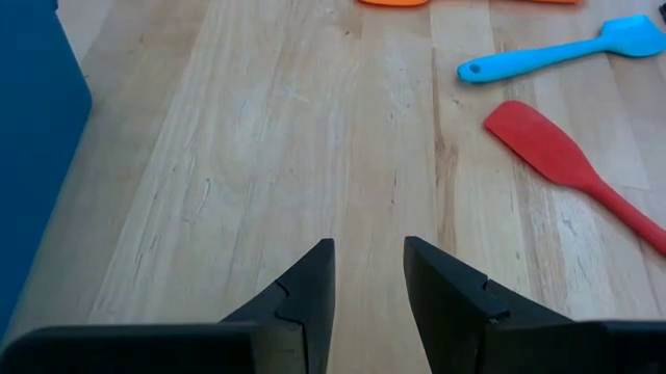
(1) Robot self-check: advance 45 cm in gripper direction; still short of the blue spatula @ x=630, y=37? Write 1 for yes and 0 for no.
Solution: 0
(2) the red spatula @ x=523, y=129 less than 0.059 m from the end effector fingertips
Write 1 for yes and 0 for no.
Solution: 0
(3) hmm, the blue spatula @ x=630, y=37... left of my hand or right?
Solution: right
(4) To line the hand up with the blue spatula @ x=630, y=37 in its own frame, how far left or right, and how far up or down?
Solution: right by 21.8 cm / up by 7.8 cm
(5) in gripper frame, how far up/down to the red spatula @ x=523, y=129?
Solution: up by 2.2 cm
